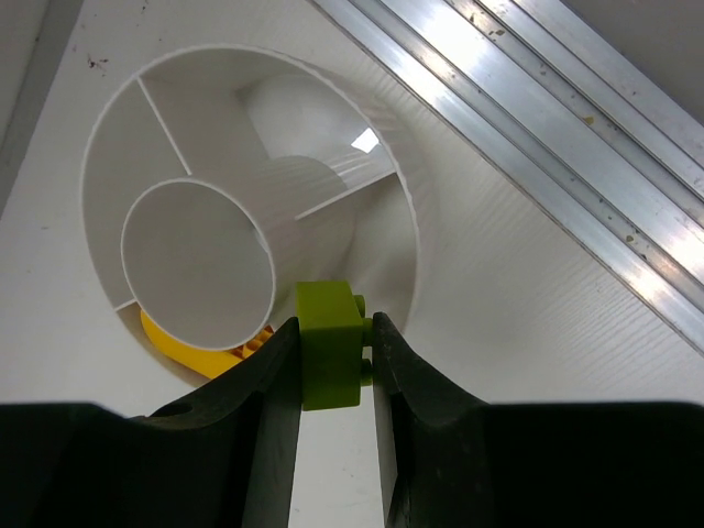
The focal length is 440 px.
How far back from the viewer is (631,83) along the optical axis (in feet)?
0.672

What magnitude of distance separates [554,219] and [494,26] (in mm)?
102

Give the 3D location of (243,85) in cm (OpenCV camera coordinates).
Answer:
(-5.2, -8.6, 20.5)

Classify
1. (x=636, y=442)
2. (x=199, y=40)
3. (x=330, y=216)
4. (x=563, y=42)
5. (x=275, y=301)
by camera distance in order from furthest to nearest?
(x=199, y=40)
(x=563, y=42)
(x=330, y=216)
(x=275, y=301)
(x=636, y=442)

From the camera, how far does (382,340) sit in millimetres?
117

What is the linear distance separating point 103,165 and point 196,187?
62mm

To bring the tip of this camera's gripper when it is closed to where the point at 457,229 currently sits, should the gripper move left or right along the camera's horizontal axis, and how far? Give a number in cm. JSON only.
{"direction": "right", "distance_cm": 6.1}

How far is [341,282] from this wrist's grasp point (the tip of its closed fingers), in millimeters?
17

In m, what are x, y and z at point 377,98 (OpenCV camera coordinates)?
(0.012, -0.089, 0.230)

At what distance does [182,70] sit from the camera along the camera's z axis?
16.3 centimetres

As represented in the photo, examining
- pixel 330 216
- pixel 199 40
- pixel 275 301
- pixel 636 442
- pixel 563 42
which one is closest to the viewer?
pixel 636 442

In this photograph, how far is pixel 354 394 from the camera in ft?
0.452

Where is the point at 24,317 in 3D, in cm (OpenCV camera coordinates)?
(-27.3, 4.2, 35.6)

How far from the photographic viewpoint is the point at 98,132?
6.67 inches

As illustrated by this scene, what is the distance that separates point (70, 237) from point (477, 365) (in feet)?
0.982

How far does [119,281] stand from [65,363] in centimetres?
22.1

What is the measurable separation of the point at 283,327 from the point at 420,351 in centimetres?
15.1

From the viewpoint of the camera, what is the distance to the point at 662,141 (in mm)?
211

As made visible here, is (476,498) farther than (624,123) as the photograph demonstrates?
No

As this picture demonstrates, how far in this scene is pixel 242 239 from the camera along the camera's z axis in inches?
9.00

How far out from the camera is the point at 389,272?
234mm

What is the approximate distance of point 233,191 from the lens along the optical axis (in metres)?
0.138

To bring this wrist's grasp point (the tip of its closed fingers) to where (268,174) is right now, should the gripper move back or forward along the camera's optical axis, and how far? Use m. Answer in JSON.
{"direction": "forward", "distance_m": 0.019}

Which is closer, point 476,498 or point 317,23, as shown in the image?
point 476,498

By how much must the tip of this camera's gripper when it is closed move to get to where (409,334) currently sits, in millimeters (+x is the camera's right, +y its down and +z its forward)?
(39, 22, 114)

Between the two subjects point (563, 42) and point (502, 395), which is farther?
point (502, 395)

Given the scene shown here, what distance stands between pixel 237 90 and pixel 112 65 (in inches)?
4.64
